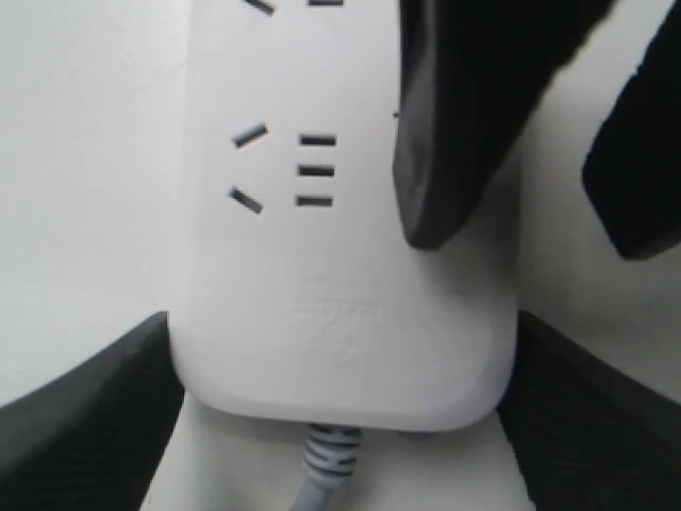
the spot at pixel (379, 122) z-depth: 0.105 meters
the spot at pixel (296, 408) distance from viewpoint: 0.101 meters
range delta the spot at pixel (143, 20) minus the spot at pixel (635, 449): 0.069 meters
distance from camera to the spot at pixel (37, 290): 0.137 meters
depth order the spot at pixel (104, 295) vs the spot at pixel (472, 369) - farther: the spot at pixel (104, 295)
